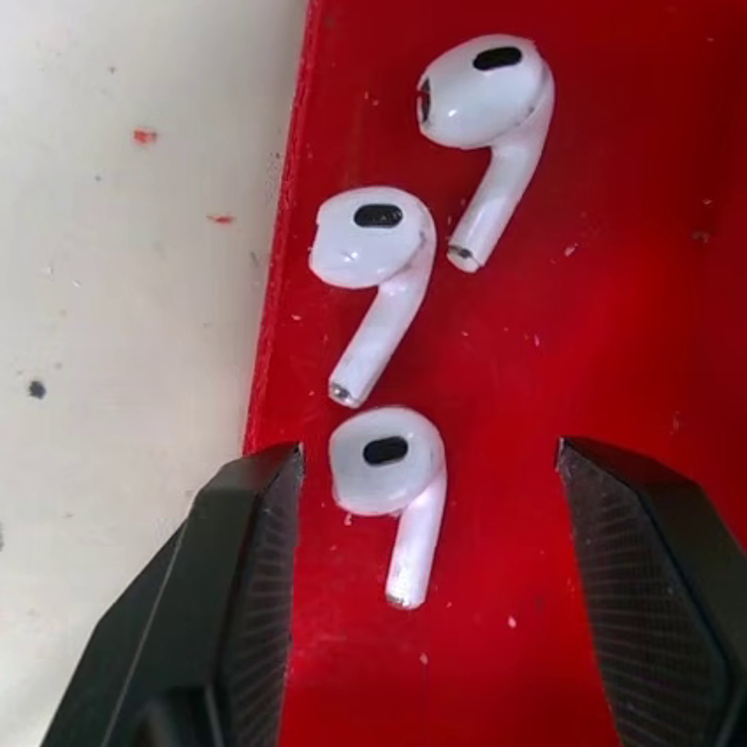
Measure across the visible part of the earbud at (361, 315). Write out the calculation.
Actual size: about 3.4 cm
Edges: (345, 405), (384, 187)
Size in the image = sqrt((384 - 345)^2 + (405 - 187)^2) = 221 px
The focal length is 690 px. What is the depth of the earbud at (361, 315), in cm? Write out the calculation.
Depth = focal length * actual size / size in the image = 690 * 3.4 / 221 = 10.6 cm
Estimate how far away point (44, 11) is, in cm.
10.6
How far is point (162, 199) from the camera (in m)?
0.11
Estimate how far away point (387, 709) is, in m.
0.12
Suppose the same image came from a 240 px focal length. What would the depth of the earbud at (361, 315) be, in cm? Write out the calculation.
Depth = focal length * actual size / size in the image = 240 * 3.4 / 221 = 3.7 cm
